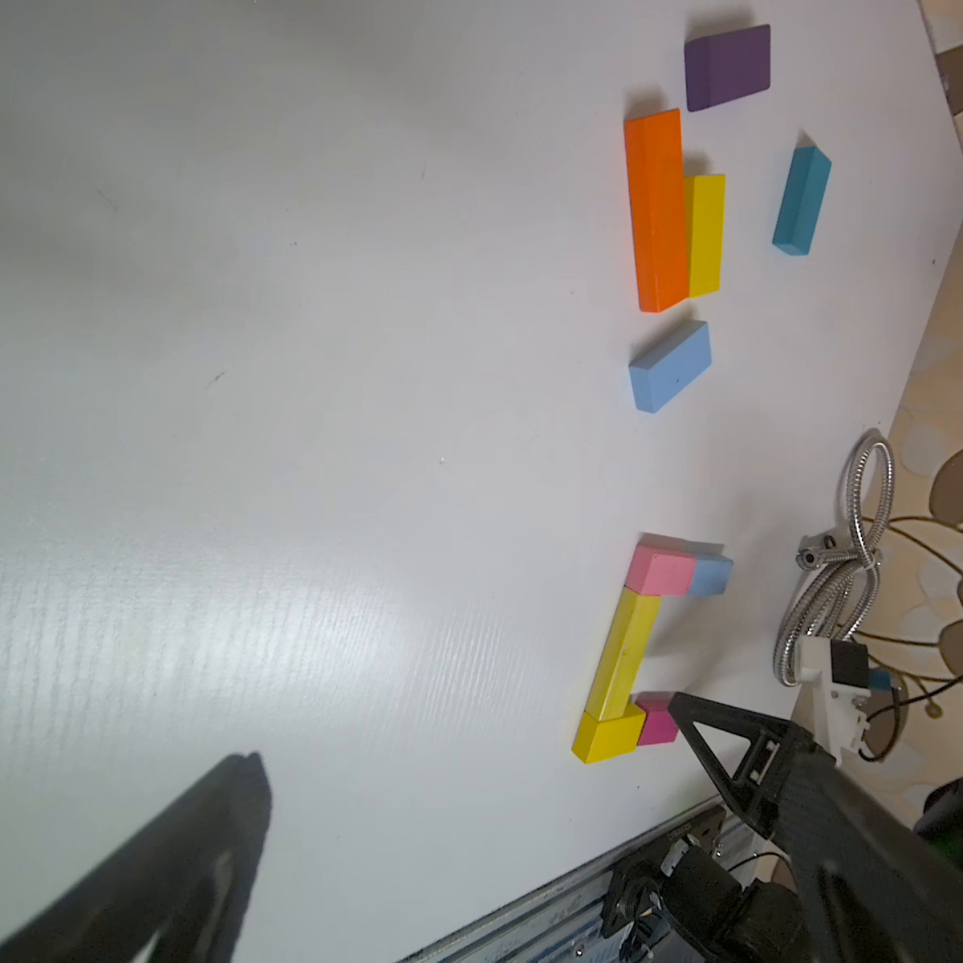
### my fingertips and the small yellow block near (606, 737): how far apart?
About 0.315m

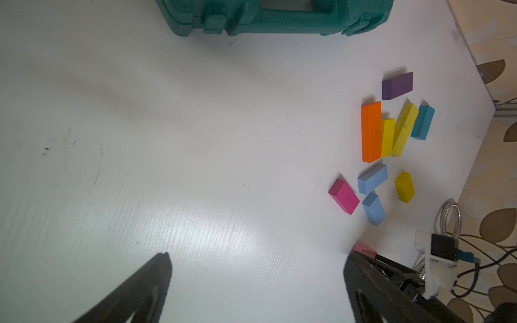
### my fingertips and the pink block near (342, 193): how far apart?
About 0.232m

